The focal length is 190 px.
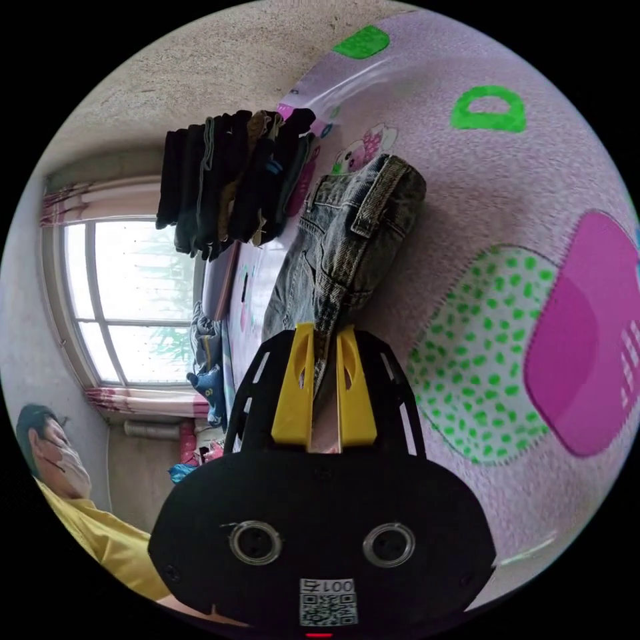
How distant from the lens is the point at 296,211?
33.0 cm

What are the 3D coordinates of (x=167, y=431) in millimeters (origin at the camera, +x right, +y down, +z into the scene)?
(-2516, 1695, 2137)

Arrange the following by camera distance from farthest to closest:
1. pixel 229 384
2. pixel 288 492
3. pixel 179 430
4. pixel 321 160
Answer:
1. pixel 179 430
2. pixel 229 384
3. pixel 321 160
4. pixel 288 492

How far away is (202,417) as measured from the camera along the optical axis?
7.226ft

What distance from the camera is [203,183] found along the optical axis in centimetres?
24.0

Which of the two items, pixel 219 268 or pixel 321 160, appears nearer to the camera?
pixel 321 160

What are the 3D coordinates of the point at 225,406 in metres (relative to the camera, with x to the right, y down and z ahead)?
(-0.728, 0.594, 1.233)

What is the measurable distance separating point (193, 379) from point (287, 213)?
1.455 meters

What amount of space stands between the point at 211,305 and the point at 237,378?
667 mm

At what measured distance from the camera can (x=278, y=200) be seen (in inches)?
12.99

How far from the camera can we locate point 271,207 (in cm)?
33.4

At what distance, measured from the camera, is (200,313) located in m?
1.513

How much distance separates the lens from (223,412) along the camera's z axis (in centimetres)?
124.8

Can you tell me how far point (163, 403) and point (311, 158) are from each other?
3002 mm

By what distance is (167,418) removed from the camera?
2231mm

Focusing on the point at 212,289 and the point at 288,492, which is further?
the point at 212,289

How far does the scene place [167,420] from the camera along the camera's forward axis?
2.224 m

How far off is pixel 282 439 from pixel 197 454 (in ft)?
10.028

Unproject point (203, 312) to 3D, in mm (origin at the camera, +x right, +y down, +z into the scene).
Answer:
(-1004, -127, 1403)

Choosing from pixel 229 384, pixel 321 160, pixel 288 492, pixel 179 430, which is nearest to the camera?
pixel 288 492

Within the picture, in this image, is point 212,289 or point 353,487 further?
point 212,289

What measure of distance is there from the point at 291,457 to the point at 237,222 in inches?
15.49

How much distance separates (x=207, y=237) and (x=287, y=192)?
7.36 inches
